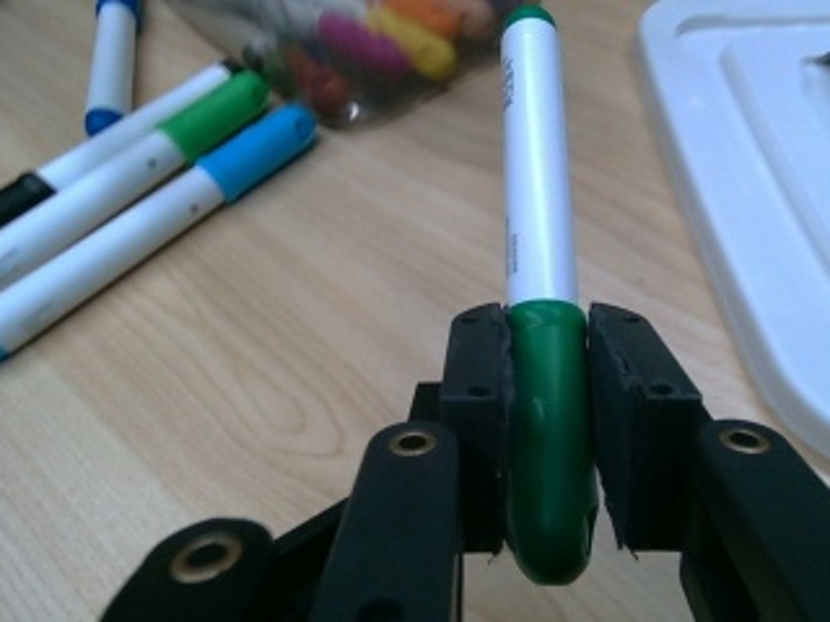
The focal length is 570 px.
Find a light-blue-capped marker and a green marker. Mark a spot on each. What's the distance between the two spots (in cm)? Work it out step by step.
Light-blue-capped marker: at (16, 314), depth ≈ 17.0 cm
Green marker: at (551, 475), depth ≈ 8.5 cm
Difference in the image plane ≈ 15.6 cm
Depth difference = 17.0 - 8.5 = 8.5 cm
Straight-line distance = sqrt(difference in the image plane^2 + depth difference^2) = sqrt(15.6^2 + 8.5^2) = 17.8 cm
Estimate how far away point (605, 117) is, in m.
0.24
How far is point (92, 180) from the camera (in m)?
0.20
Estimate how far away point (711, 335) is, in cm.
17.8
